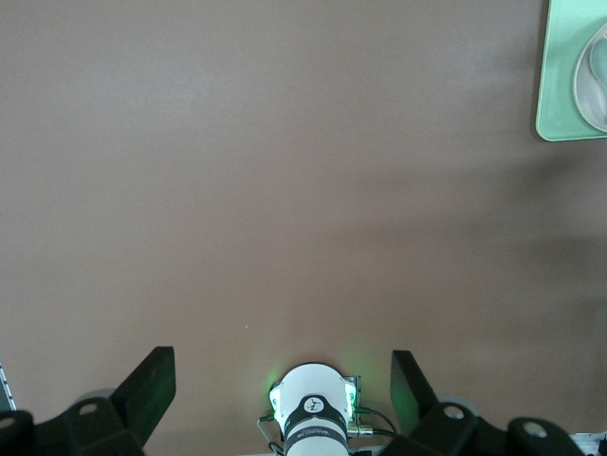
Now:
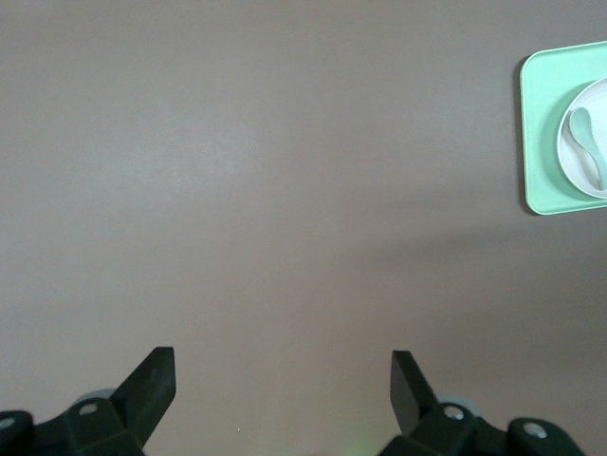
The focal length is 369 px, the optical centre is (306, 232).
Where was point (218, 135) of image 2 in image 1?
[247, 34]
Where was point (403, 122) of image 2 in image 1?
[431, 38]
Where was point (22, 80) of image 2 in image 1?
out of view
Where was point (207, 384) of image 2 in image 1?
[219, 284]
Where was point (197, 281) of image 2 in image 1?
[217, 183]
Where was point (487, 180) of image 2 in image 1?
[503, 105]
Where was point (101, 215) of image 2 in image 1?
[123, 108]
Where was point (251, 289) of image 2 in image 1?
[269, 195]
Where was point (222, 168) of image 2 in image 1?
[249, 70]
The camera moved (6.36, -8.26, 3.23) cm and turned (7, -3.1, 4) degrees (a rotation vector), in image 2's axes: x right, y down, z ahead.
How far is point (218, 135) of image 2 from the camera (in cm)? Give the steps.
Same point in image 1: (247, 34)
Lens distortion: small
Without the rotation = (247, 34) rotated by (-7, 3.1, -4) degrees = (259, 94)
Parallax in x = 259 - 218 = 41 px
Pixels from centre = 259 - 306 = -47 px
Depth = (focal length * move right - pixels from centre * move ahead) / parallax = (369 * 6.36 - (-47) * 3.23) / 41 = (2346.84 - (-151.81)) / 41 = 2498.65 / 41 = 60.9 cm
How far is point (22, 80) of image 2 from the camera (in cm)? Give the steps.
Same point in image 1: out of view, so can't triangulate
Estimated depth ~ 60.1 cm
